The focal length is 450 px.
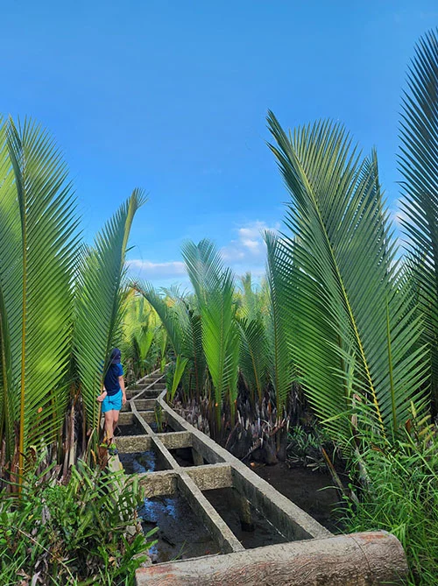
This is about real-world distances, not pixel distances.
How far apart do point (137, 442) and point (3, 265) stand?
7.71ft

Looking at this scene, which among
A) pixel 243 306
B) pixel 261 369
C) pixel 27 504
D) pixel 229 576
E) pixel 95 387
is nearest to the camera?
pixel 229 576

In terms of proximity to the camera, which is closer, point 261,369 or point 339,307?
point 339,307

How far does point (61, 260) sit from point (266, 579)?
2.07 meters

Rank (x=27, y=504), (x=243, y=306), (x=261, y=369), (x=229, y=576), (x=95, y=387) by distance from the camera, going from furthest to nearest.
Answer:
1. (x=243, y=306)
2. (x=261, y=369)
3. (x=95, y=387)
4. (x=27, y=504)
5. (x=229, y=576)

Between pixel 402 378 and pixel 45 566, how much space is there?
6.33 ft

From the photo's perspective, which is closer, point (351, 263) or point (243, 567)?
point (243, 567)

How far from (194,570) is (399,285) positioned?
2105 millimetres

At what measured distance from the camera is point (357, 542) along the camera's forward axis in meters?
1.70

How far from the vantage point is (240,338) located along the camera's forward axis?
195 inches

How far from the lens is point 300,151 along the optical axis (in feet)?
8.99

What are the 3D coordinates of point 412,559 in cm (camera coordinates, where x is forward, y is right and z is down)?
(185, 80, 111)

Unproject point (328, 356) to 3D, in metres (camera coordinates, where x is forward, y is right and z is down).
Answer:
(2.74, 0.67, 0.39)

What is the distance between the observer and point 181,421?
496 cm

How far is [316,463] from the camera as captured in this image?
4.23 metres

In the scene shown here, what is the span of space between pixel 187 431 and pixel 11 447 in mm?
2132

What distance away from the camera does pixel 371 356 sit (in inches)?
97.0

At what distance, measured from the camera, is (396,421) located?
2.32m

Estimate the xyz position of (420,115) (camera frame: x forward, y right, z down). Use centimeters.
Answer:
(270, 122, -108)

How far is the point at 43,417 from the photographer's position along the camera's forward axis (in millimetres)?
2668

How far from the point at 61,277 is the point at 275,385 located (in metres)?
2.61

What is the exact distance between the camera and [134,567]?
176 centimetres

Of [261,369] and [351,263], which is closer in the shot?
[351,263]
